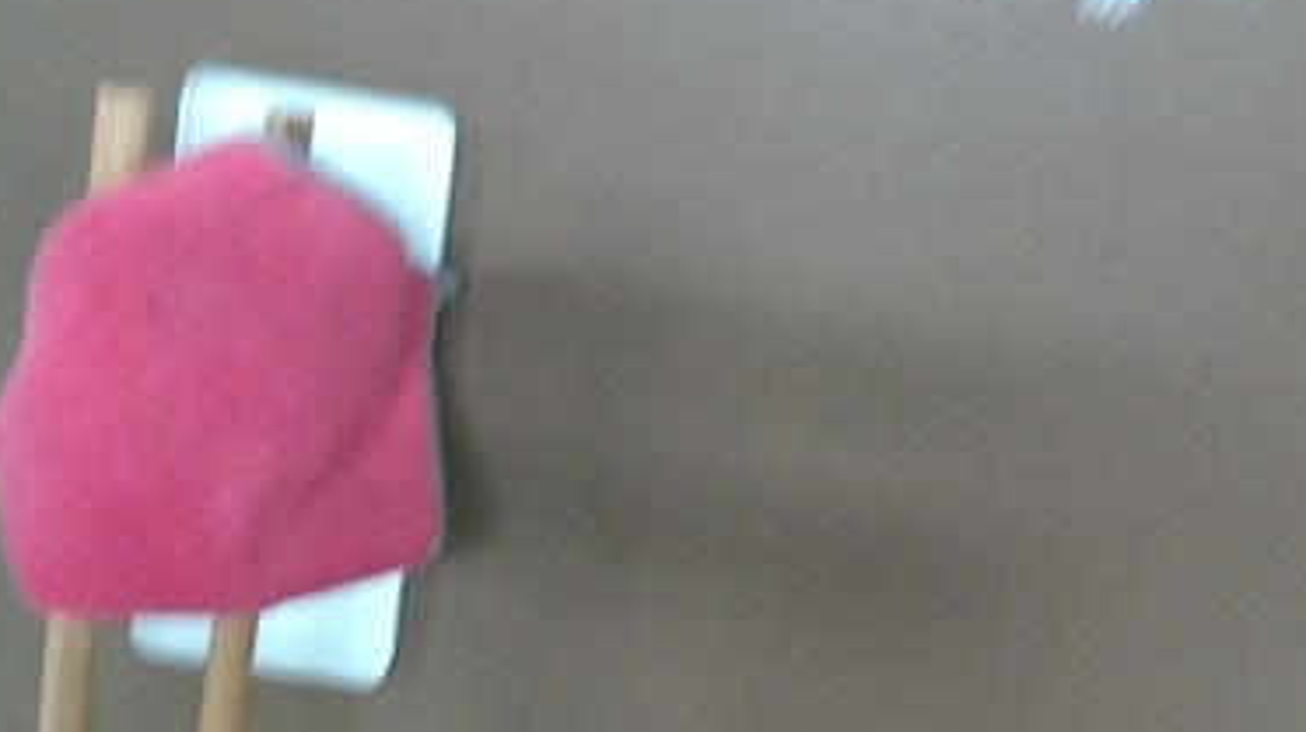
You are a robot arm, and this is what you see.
the crimson-pink cloth at 211,415 how wide
Measure in centimeters. 14
